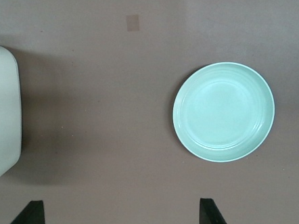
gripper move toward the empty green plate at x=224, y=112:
Right: 17.8 centimeters; up: 1.8 centimeters; forward: 36.3 centimeters
